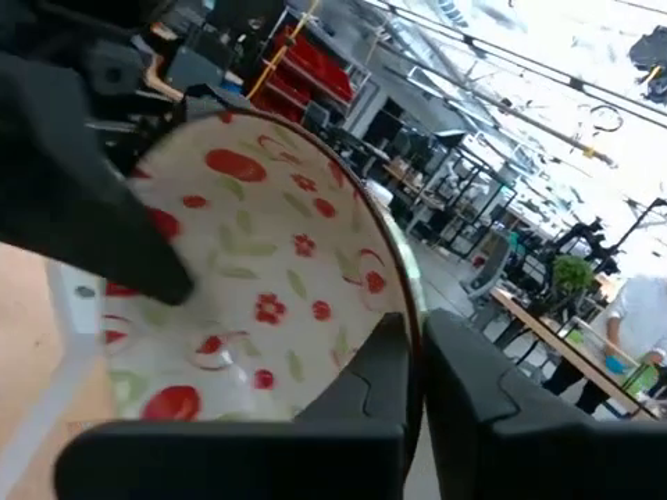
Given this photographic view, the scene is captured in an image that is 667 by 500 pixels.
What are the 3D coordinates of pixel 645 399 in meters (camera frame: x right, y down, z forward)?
(1.709, 0.818, 2.305)

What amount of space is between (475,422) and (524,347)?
3350 mm

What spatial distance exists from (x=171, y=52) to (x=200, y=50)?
0.439 feet

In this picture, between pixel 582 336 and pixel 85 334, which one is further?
pixel 582 336

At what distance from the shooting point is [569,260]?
2484mm

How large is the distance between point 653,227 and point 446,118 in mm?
2805

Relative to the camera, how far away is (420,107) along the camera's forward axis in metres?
5.334

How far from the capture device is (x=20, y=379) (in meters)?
0.356

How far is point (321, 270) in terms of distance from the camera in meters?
0.139

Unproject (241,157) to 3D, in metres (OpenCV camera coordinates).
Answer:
(-0.028, -0.028, 0.138)

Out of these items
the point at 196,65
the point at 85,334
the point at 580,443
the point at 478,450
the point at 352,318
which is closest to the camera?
the point at 580,443

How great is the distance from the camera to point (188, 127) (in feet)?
0.454

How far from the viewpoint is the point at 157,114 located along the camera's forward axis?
0.661 ft

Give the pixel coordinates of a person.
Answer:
(652, 327)

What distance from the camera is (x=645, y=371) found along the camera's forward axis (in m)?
2.396

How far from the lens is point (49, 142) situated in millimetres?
144

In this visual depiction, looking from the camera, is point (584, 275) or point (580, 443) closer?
point (580, 443)

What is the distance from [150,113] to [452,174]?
5.421 metres
